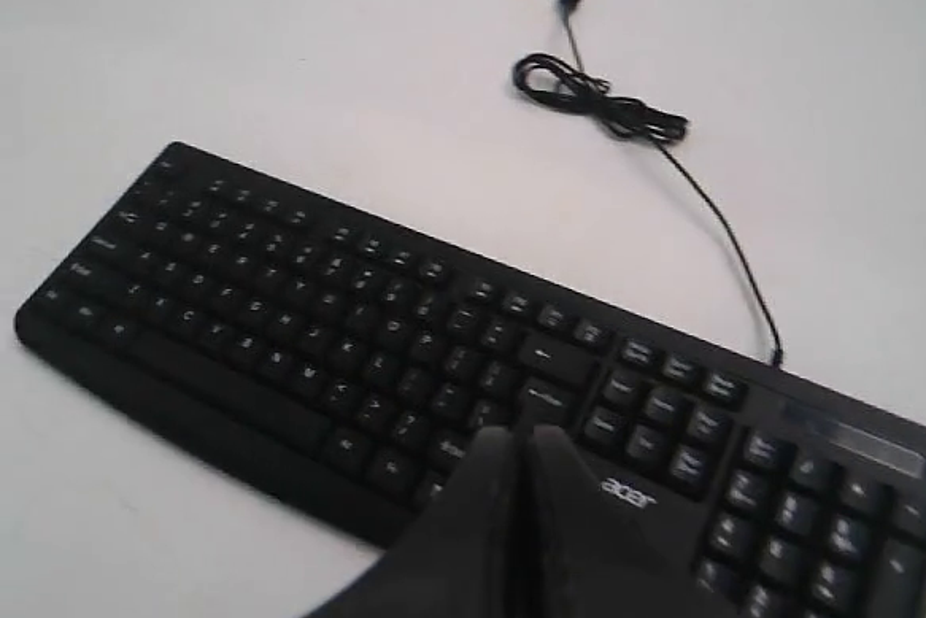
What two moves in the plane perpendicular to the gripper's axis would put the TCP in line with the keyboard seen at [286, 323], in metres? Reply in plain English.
In the gripper's own frame, pointing the fingers straight at the keyboard seen at [286, 323] calls for a shift of 0.11 metres to the left and 0.07 metres down.
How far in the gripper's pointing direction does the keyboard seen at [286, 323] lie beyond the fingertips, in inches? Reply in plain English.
The forward distance from the fingertips along the tool axis to the keyboard seen at [286, 323] is 10 inches.
